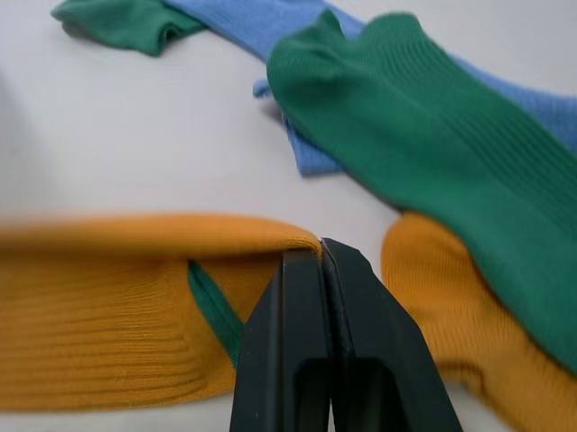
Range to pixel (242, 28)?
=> About 0.208 meters.
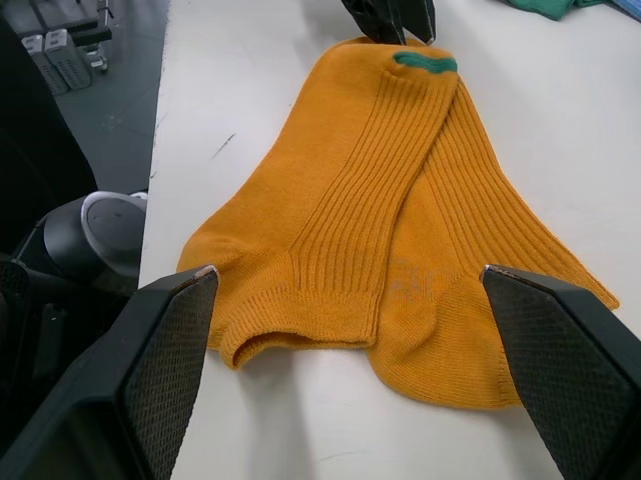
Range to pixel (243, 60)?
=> About 0.260 meters.
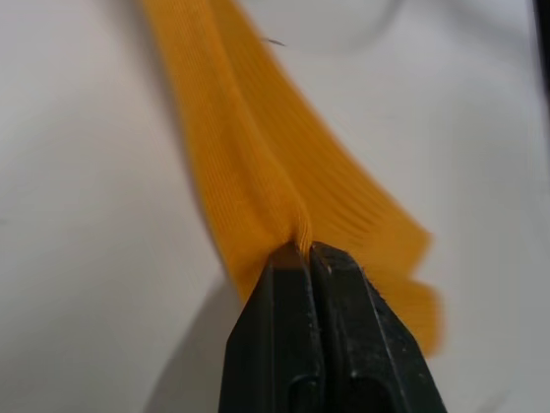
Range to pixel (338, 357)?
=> About 0.061 meters.
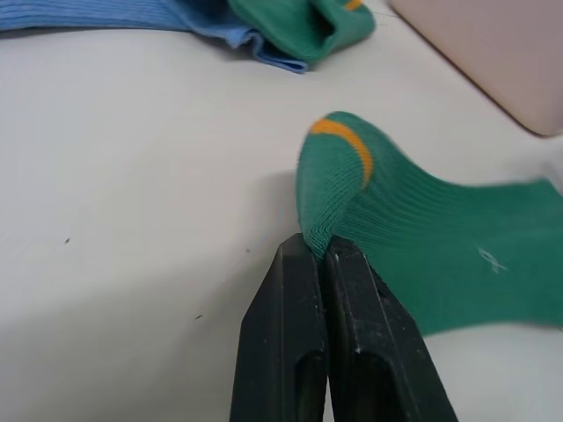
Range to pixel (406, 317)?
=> About 0.065 meters.
